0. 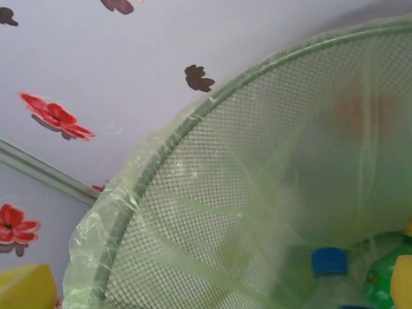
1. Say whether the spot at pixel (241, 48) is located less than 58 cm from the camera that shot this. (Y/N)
Y
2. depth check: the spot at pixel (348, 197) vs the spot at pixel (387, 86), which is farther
spot at pixel (348, 197)
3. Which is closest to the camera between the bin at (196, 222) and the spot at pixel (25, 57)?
bin at (196, 222)
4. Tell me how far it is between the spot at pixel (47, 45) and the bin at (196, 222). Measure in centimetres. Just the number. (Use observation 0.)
26.9
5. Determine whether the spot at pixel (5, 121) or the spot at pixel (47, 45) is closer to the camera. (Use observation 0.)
spot at pixel (47, 45)
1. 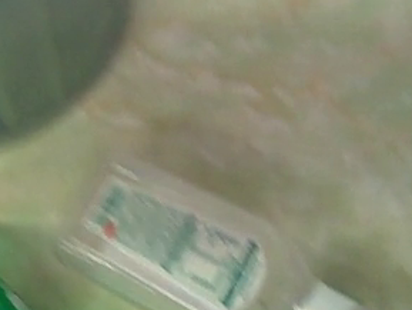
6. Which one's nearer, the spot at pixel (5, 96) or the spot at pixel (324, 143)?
spot at pixel (5, 96)
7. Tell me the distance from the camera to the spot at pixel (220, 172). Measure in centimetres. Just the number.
30.9
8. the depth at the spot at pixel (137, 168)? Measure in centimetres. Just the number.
24.8
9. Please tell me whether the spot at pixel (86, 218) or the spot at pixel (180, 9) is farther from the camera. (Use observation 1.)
spot at pixel (180, 9)
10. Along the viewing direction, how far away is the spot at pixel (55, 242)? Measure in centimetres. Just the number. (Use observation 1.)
29.0
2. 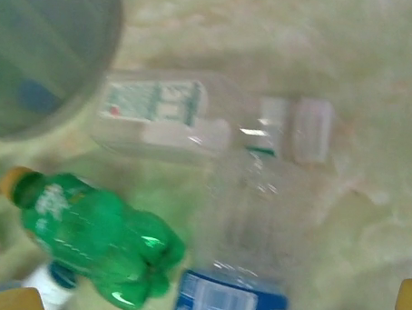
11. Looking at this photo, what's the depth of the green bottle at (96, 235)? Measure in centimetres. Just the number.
21.9
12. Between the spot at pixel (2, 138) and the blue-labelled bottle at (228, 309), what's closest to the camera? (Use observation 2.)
blue-labelled bottle at (228, 309)
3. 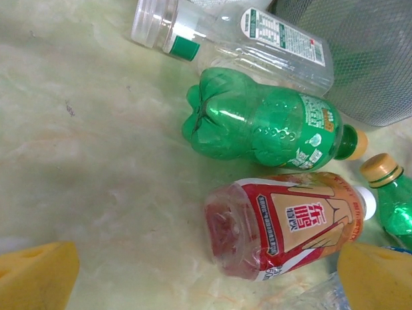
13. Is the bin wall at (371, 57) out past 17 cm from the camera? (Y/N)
Y
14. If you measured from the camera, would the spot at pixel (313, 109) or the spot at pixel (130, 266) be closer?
spot at pixel (130, 266)
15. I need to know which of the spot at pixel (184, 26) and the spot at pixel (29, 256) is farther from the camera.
spot at pixel (184, 26)
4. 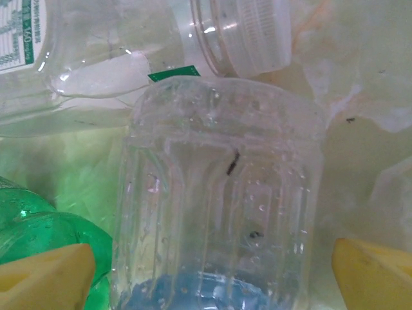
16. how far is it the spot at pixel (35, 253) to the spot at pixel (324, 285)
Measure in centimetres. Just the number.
11.6
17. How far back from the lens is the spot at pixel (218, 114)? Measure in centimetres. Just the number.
9.1
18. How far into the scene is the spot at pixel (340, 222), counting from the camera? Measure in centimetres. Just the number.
9.9
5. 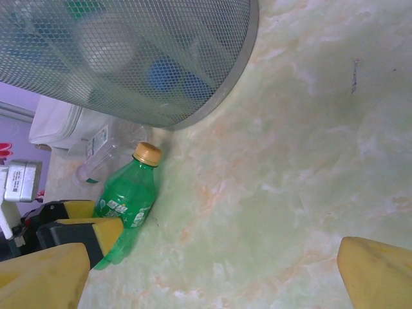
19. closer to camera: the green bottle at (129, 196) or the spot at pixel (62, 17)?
spot at pixel (62, 17)
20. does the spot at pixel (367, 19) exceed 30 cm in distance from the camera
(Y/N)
N
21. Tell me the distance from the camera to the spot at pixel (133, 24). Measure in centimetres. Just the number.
18.3
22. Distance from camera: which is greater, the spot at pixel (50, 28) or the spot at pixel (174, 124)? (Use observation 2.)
spot at pixel (50, 28)
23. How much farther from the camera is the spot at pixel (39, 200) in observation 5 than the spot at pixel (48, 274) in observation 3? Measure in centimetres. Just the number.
63.3
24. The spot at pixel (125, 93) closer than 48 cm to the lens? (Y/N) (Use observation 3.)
Y
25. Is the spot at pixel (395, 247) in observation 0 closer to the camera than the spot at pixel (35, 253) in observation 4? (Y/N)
N
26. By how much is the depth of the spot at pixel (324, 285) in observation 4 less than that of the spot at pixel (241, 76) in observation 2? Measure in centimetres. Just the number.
18.5
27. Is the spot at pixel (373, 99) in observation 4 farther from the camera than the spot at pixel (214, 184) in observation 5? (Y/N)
N
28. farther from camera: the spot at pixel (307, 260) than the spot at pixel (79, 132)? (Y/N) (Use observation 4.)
N
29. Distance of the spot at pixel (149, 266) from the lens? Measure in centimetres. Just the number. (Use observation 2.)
21.3
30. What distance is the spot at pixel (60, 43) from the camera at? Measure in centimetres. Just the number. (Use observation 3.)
18.7
